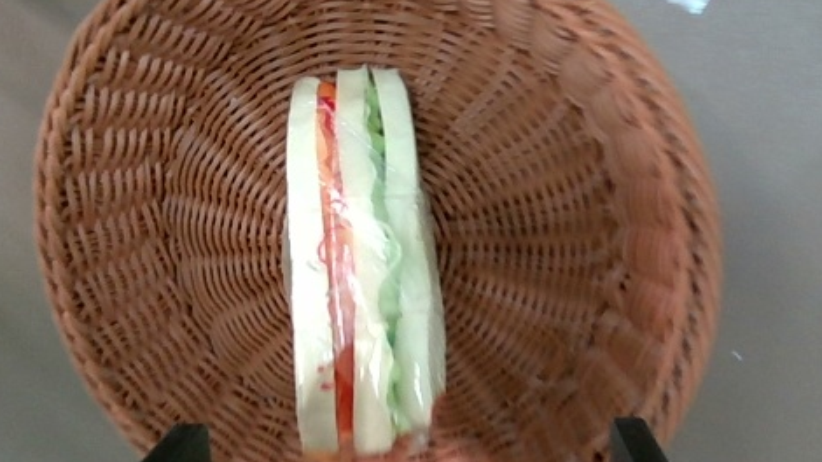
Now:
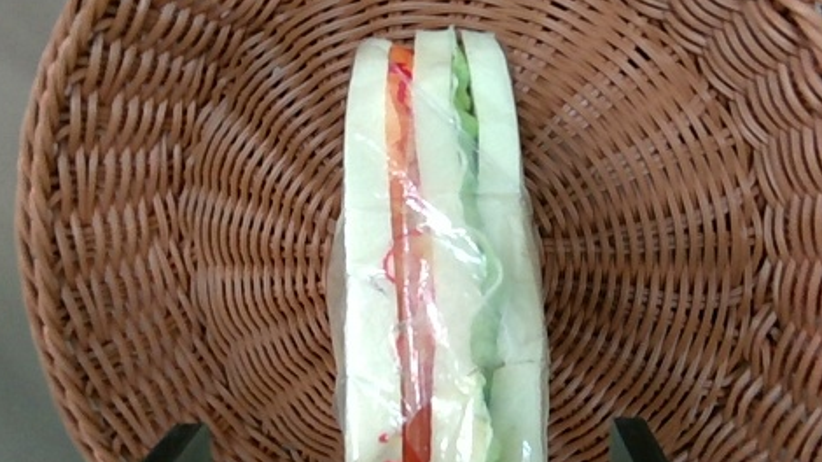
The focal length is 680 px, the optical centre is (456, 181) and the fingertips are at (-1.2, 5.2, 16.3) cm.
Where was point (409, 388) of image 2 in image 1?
[337, 335]
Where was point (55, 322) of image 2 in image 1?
[72, 309]
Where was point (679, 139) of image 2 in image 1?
[544, 140]
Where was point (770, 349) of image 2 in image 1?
[622, 294]
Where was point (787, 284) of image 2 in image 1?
[631, 245]
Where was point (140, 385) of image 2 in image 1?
[143, 354]
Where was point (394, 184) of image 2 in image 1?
[323, 192]
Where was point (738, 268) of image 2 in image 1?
[597, 235]
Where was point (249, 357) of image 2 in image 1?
[228, 327]
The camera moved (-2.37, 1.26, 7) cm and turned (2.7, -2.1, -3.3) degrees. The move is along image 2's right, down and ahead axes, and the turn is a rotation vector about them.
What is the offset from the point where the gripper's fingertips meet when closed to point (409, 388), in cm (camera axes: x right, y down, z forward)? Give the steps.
Match in image 1: (337, 335)
Lens distortion: small
With the camera's turn undone = (337, 335) rotated by (-2.7, 2.1, 3.3) degrees = (352, 362)
Disparity in x = 352 - 409 = -57 px
Pixels from centre = 352 - 456 = -104 px
Depth = (focal length * move right - pixels from centre * move ahead) / disparity = (680 * (-2.37) - (-104) * 7) / (-57) = (-1611.6 - (-728)) / (-57) = -883.6 / (-57) = 15.5 cm
Right of the camera = (x - centre x) * depth / focal length = (409 - 456) * 15.5 / 680 = -1.1 cm
Down from the camera = (y - centre y) * depth / focal length = (388 - 181) * 15.5 / 680 = 4.7 cm
From the fingertips = (right, down, depth) - fingertips = (-1.1, 4.7, 15.5) - (-1.2, 5.2, 16.3) = (0.1, -0.5, -0.8) cm
If I closed now, would that point be between the fingertips? yes
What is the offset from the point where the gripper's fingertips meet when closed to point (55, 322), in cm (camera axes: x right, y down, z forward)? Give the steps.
Match in image 1: (72, 309)
Lens distortion: small
With the camera's turn undone = (72, 309) rotated by (-2.7, 2.1, 3.3) degrees = (93, 318)
Disparity in x = 93 - 55 = 38 px
Pixels from centre = 93 - 456 = -363 px
Depth = (focal length * move right - pixels from centre * move ahead) / disparity = (680 * (-2.37) - (-363) * 7) / 38 = (-1611.6 - (-2541)) / 38 = 929.4 / 38 = 24.5 cm
Right of the camera ≈ -14.6 cm
Down from the camera ≈ 5.1 cm
From the fingertips = (right, down, depth) - fingertips = (-14.6, 5.1, 24.5) - (-1.2, 5.2, 16.3) = (-13.4, -0.1, 8.2) cm
If I closed now, would that point be between the fingertips? no
